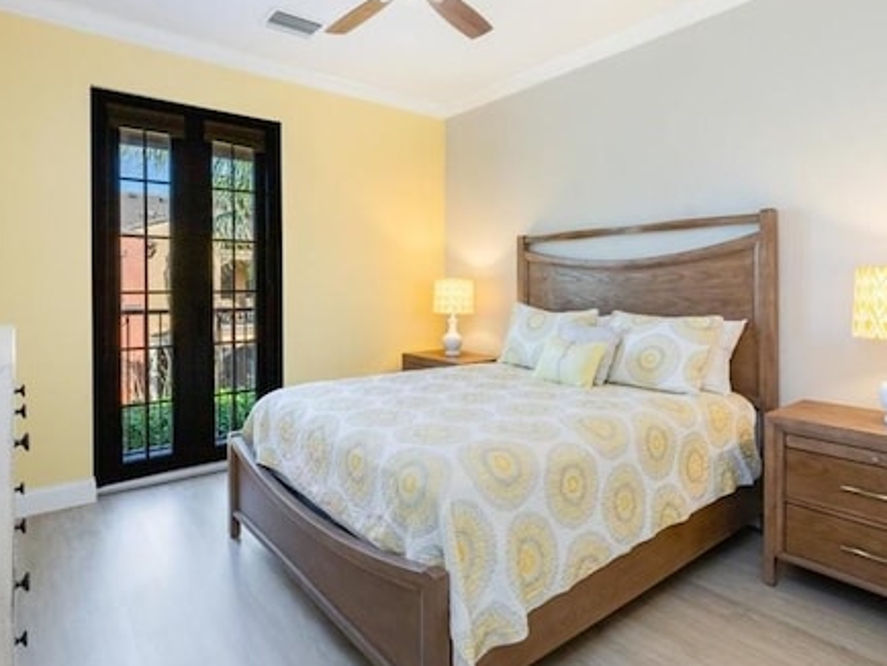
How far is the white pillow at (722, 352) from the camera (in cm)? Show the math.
Edge pixels: (732, 320), (715, 393)
Real size ≈ 37.5 cm
Size in the image = √((732 - 715)² + (393 - 320)²) = 75 px
Focal length ≈ 560 px
Distance = focal length × real size / size in the image = 560 × 37.5 / 75 = 280.0 cm
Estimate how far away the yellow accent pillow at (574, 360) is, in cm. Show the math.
Edge pixels: (536, 363), (602, 363)
Real size ≈ 33.7 cm
Size in the image = 602 - 536 = 66 px
Distance = focal length × real size / size in the image = 560 × 33.7 / 66 = 285.9 cm
